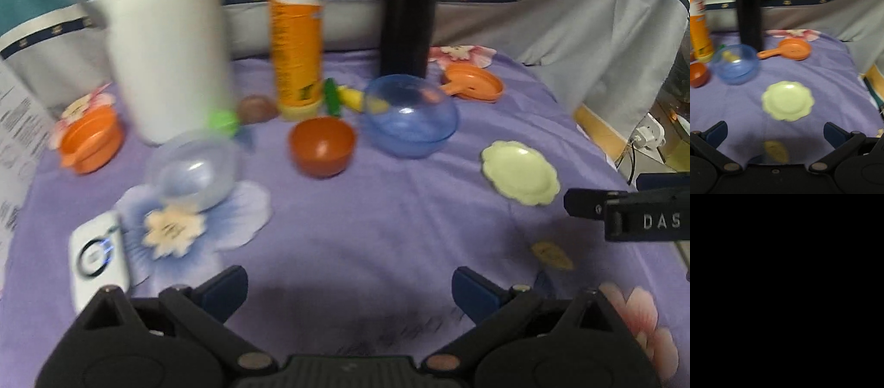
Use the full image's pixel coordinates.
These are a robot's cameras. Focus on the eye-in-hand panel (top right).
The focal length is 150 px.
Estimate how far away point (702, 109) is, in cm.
27.5
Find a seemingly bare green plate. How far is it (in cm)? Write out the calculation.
Pixel: (788, 100)
Edges: (761, 99), (814, 103)
Size in pixels = sqrt((814 - 761)^2 + (103 - 99)^2) = 53 px
Real size: about 10.4 cm
Distance from the camera = focal length * real size / size in pixels = 150 * 10.4 / 53 = 29.4 cm
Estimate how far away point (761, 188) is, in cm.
4.4
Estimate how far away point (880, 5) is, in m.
0.326
